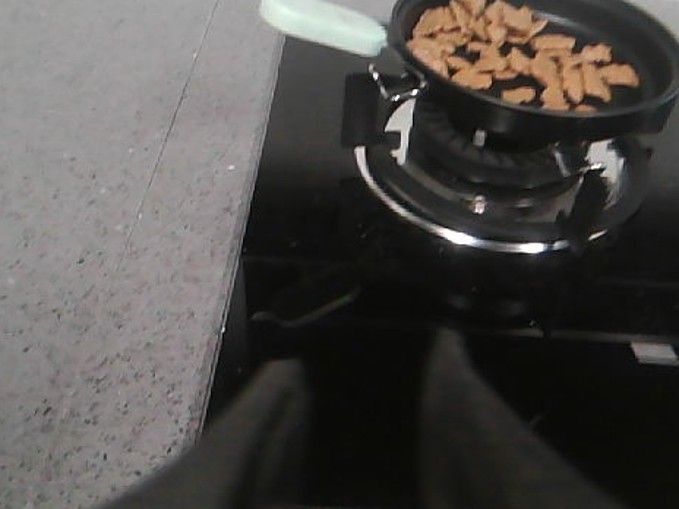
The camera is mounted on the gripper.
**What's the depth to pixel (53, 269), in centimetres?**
About 37.7 cm.

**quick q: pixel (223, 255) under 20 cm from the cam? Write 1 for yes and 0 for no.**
0

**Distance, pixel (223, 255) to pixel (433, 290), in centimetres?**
About 11.4 cm.

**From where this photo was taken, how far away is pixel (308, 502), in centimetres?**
About 29.1 cm.

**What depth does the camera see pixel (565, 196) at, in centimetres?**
About 40.3 cm.

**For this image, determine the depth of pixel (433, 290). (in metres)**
About 0.373 m.

